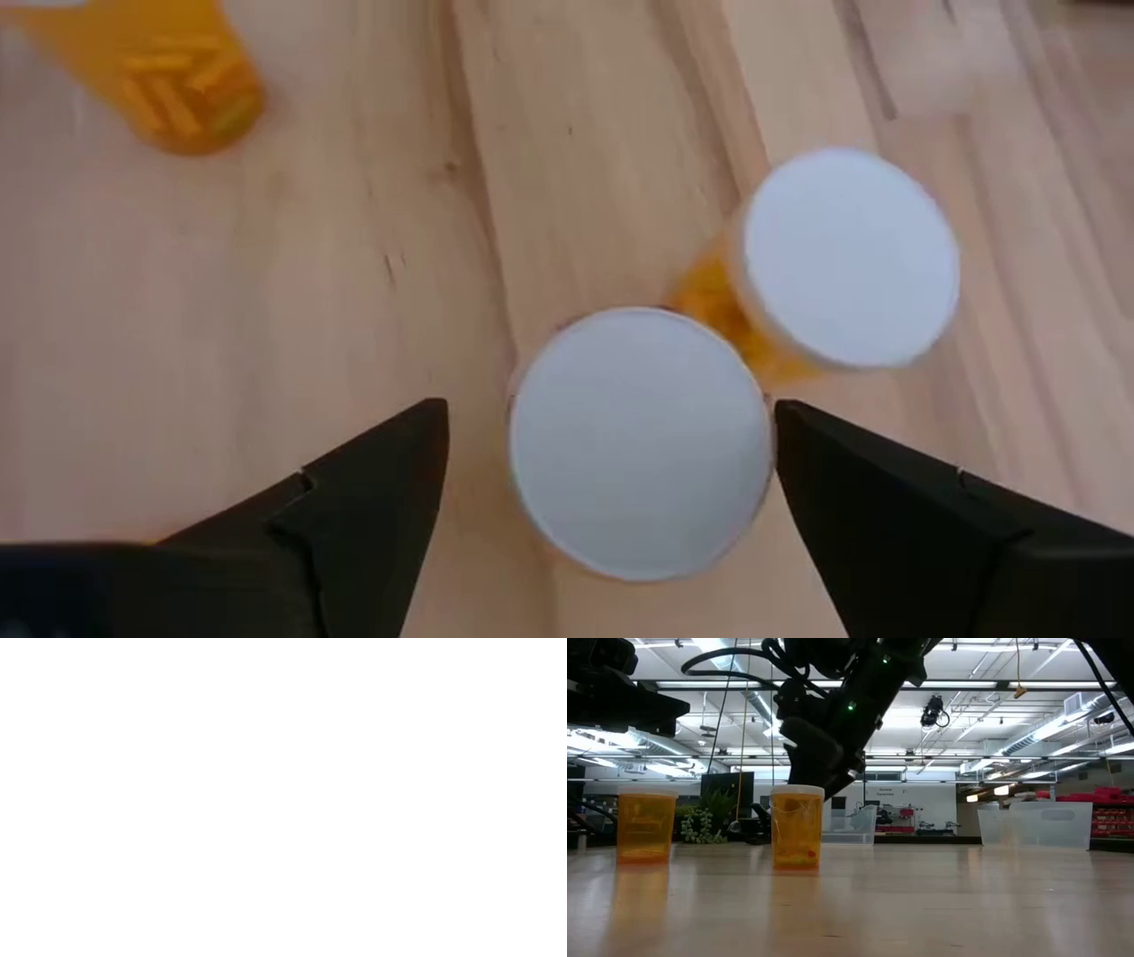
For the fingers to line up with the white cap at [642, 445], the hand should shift 0.2 cm right.
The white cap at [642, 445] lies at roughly 9.5 cm from the camera.
